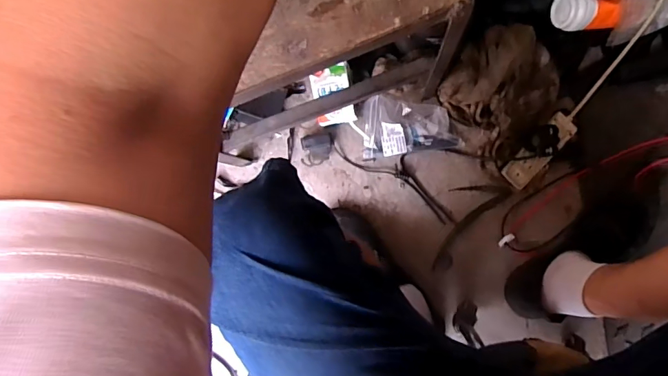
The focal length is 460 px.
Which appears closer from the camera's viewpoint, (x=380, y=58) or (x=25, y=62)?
(x=25, y=62)

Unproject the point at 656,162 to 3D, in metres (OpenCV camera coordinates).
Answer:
(0.529, -0.041, 0.738)

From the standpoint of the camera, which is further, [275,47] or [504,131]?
[504,131]

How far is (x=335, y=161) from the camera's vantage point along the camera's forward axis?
80.6 centimetres

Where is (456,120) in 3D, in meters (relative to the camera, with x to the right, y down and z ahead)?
(0.215, -0.119, 0.796)

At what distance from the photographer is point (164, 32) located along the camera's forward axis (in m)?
0.14

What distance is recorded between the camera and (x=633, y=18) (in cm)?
70.1

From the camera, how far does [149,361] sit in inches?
4.74

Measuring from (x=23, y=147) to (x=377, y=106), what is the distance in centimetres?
68.0

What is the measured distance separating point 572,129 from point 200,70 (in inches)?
29.83

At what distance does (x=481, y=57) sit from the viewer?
2.364 feet

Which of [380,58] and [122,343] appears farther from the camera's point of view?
[380,58]

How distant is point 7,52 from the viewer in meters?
0.12

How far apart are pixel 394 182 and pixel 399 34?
38.4 cm

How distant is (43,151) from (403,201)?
0.71 meters

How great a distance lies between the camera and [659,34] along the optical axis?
30.76 inches

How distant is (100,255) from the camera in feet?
0.40

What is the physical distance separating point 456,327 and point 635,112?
0.46 m

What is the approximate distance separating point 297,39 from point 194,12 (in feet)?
1.02

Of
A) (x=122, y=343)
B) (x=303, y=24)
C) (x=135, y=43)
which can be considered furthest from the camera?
(x=303, y=24)

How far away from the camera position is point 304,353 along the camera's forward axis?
37.3 centimetres

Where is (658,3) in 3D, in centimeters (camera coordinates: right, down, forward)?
(49.9, -28.4, 69.4)

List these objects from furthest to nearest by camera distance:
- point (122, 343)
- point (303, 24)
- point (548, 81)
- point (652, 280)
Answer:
point (548, 81)
point (652, 280)
point (303, 24)
point (122, 343)
